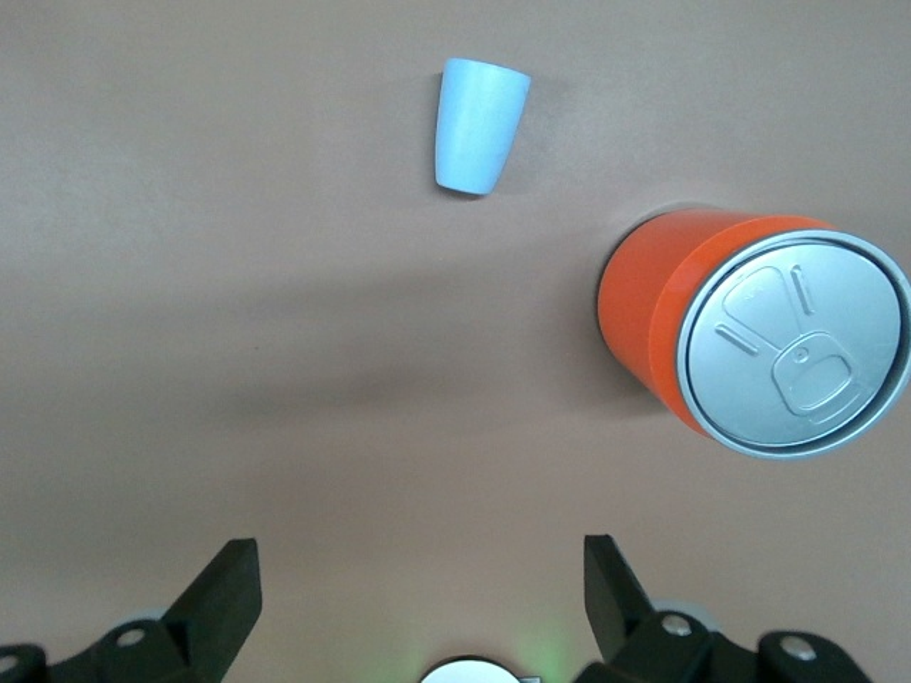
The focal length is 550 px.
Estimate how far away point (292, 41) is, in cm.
51.8
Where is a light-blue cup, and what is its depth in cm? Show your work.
Location: (481, 96)
Endpoints: (458, 189), (489, 65)
Span in pixels = √((489 − 458)² + (189 − 65)²) = 128 px
Physical span ≈ 10.8 cm
Depth = focal length × physical span ÷ span in pixels = 550 × 10.8 ÷ 128 = 46.4 cm
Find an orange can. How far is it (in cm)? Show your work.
Location: (763, 323)
Endpoints: (744, 451), (763, 215)
Span in pixels = √((763 − 744)² + (451 − 215)²) = 237 px
Physical span ≈ 16.9 cm
Depth = focal length × physical span ÷ span in pixels = 550 × 16.9 ÷ 237 = 39.2 cm
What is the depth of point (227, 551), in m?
0.168
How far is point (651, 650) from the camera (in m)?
0.097
